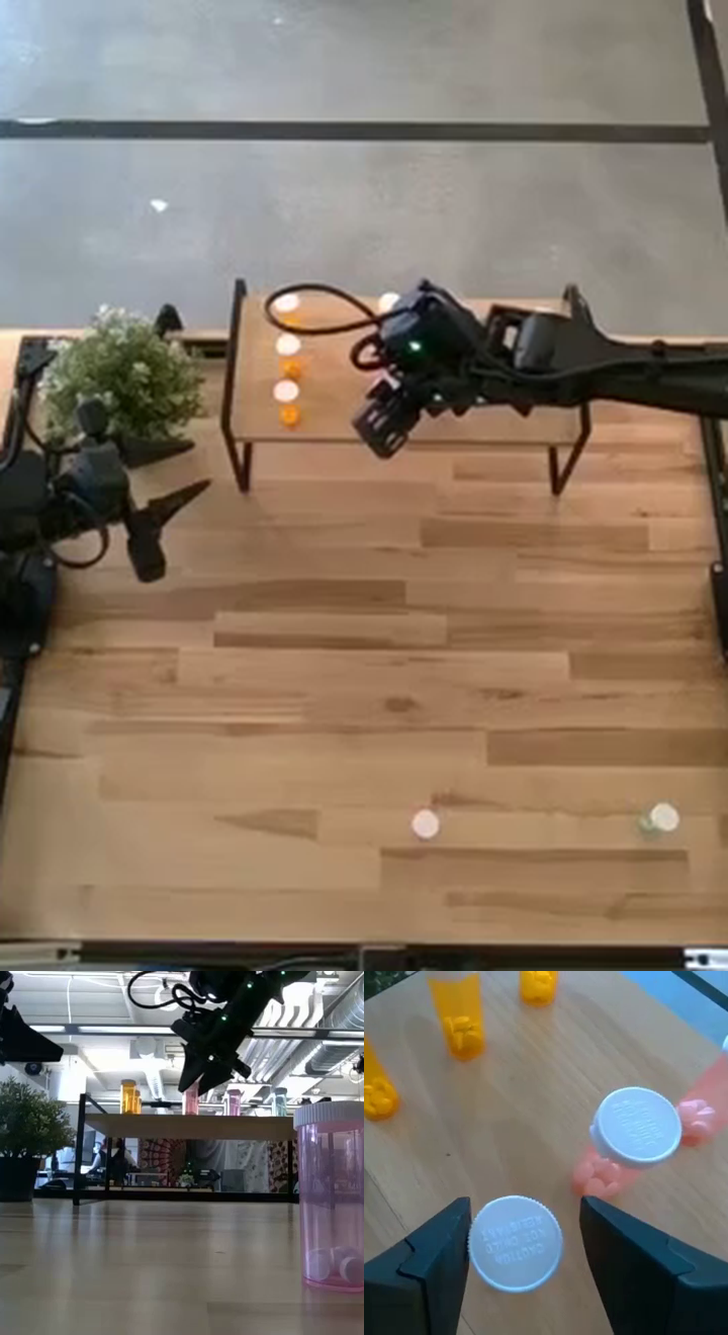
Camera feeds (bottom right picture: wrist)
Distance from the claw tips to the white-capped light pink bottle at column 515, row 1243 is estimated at 0.9 in.
